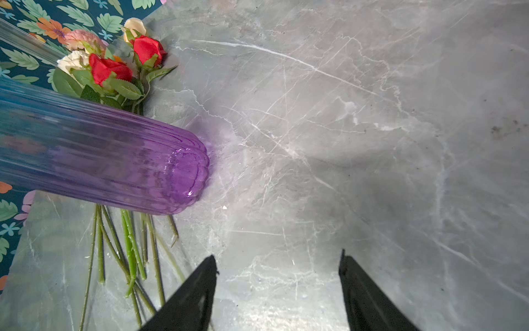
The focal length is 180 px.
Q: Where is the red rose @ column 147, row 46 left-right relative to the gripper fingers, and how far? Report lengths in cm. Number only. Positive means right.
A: -24.2
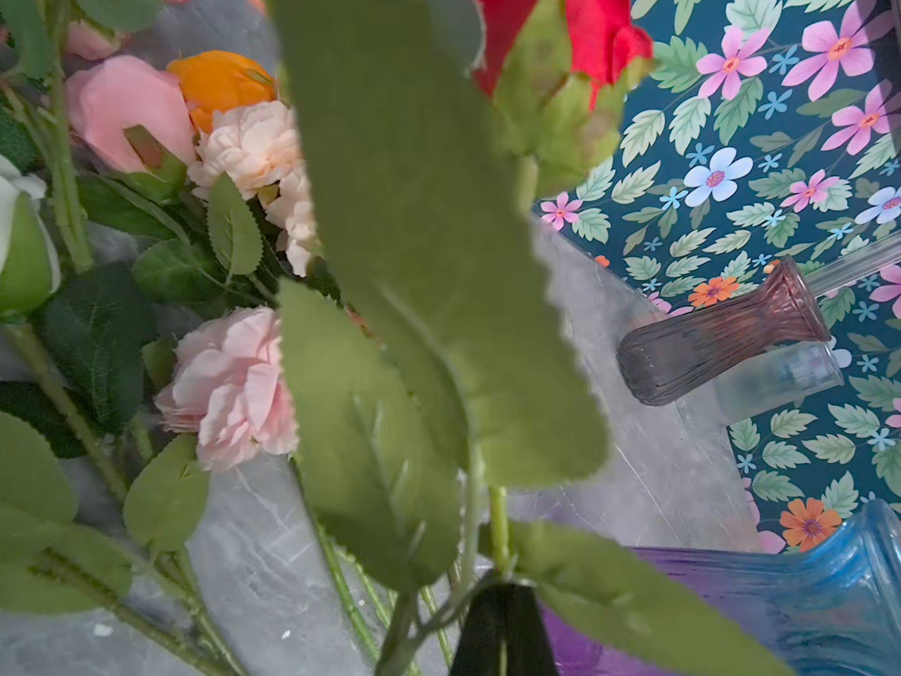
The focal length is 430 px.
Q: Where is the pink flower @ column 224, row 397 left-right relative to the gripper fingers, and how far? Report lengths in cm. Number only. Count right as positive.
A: -11.8
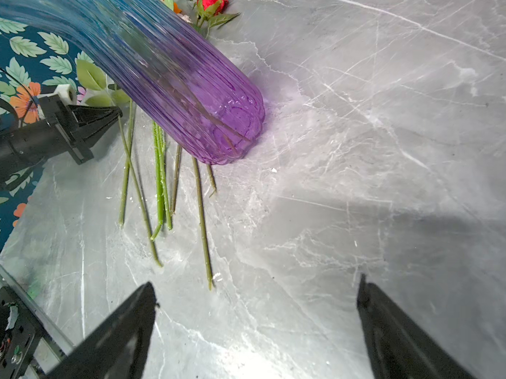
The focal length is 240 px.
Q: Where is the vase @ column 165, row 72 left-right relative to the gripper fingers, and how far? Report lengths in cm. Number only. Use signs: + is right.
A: -7.0
